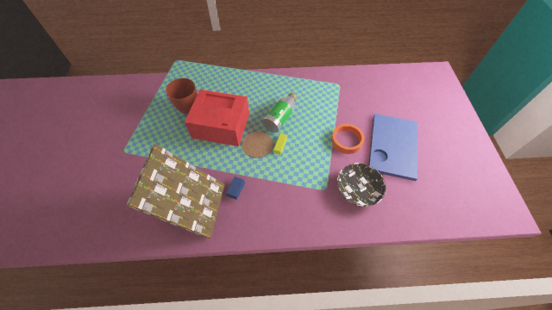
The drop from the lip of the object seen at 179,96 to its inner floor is 8.5 centimeters.
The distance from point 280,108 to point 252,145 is 14.0 centimeters.
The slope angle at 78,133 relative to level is 0 deg.
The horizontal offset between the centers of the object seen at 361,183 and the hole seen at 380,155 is 12.3 centimeters.
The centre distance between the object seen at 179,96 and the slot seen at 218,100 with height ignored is 12.0 centimeters.
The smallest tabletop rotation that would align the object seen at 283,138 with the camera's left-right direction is 71 deg.
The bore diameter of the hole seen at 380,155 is 4.2 centimeters.
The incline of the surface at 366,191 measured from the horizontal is 0 deg.
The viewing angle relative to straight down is 32 deg.
